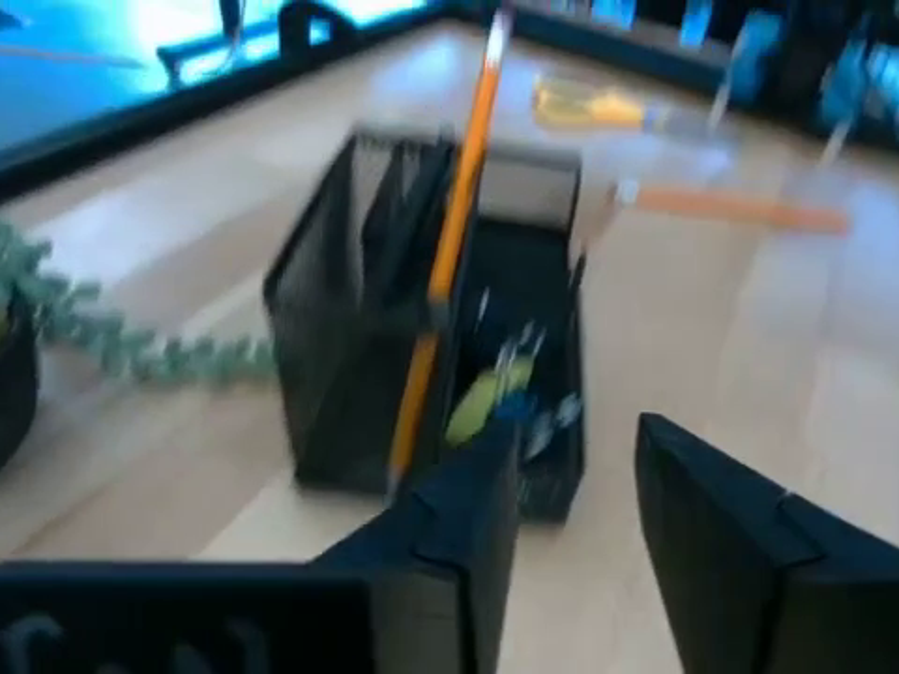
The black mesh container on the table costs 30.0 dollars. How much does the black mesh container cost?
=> It costs 30.0 dollars.
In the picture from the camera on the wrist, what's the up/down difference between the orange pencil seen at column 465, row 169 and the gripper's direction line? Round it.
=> 0.04 meters up.
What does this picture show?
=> A dark gripper faces a black mesh desk organizer on a light wooden table, with an orange pencil, a trailing green plant and a few other items around it.
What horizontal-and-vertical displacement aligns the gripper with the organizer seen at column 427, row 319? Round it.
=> 0.03 meters to the left, then 0.00 meters up.
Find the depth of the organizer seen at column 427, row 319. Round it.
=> 0.18 meters.
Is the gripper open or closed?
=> The gripper is open.
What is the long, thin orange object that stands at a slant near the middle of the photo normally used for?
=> Writing or drawing
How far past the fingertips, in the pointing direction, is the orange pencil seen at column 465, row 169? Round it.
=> 0.13 meters.
